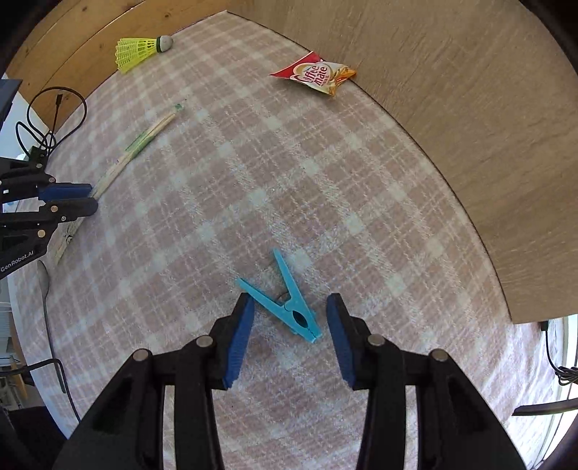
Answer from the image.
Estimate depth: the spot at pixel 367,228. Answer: 136 millimetres
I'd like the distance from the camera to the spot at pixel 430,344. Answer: 120 millimetres
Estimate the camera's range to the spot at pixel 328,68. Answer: 158 millimetres
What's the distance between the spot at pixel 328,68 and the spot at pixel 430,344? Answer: 243 millimetres
